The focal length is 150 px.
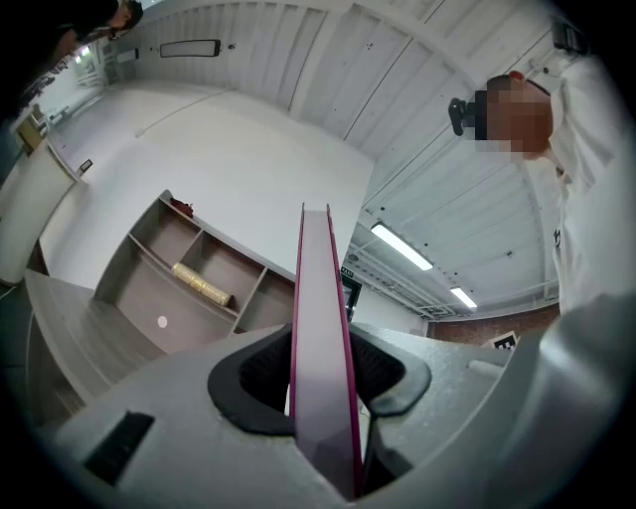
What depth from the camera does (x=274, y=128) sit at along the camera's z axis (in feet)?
3.493

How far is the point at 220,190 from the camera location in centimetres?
72.4

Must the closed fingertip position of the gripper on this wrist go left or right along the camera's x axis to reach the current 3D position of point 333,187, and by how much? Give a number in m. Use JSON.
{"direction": "right", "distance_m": 0.103}

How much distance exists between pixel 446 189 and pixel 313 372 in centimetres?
217.3

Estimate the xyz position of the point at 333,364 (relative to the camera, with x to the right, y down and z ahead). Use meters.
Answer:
(0.009, 0.069, 0.080)

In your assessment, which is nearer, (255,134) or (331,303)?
(331,303)

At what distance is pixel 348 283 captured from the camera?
3.994 metres

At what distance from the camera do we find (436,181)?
54.27 inches

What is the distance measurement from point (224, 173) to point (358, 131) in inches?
54.44

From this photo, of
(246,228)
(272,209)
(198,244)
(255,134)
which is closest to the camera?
(198,244)

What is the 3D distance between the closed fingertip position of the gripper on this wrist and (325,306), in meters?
0.018

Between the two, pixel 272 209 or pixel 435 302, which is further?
pixel 435 302

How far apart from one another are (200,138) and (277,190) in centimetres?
77.8

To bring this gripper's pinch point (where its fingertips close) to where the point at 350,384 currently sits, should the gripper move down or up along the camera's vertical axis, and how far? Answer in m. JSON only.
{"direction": "down", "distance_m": 0.025}

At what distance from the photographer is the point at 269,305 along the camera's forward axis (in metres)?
0.649

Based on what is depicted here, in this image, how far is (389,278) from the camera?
3.728 metres

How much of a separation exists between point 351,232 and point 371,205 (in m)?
1.347

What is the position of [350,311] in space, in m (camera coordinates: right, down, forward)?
(0.834, 1.558, 3.738)

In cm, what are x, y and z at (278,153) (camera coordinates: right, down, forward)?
(-29.5, -73.5, 97.7)

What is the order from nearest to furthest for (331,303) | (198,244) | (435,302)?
(331,303), (198,244), (435,302)

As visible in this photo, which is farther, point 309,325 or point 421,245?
point 421,245

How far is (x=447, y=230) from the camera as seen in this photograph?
1.817 m

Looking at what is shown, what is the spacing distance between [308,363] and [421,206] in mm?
2270

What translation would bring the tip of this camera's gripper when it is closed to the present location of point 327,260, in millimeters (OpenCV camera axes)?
(-1, -46, 10)

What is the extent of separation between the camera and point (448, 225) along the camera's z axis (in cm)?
174.5

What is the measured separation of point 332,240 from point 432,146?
1.839m

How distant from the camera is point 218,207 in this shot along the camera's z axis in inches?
27.30
